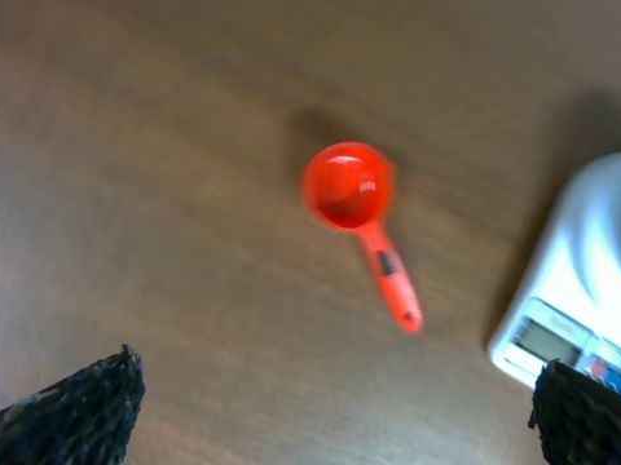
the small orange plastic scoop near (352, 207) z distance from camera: 11.7 in
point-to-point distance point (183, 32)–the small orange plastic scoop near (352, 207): 6.5 in
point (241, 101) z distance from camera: 11.8 in
